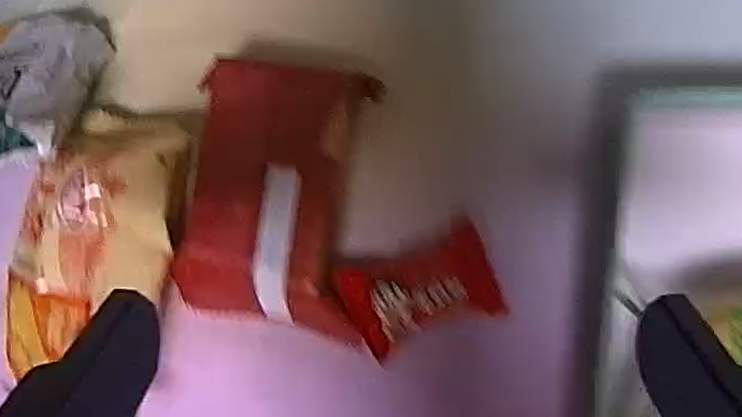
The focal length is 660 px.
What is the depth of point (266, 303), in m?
0.18
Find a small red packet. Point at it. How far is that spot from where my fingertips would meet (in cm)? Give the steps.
Where the fingertips would meet: at (398, 293), depth ≈ 12.9 cm
Small red packet: at (390, 297), depth ≈ 17.5 cm
Forward = object depth − fingertip depth = 17.5 − 12.9 = 4.6 cm
Right of the fingertips ≈ -0.2 cm
Down from the fingertips ≈ 1.4 cm
Straight-line distance = √(forward² + right² + down²) = √(4.6² + (-0.2)² + 1.4²) = 4.8 cm
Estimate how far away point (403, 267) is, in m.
0.18
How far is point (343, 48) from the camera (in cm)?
20.5
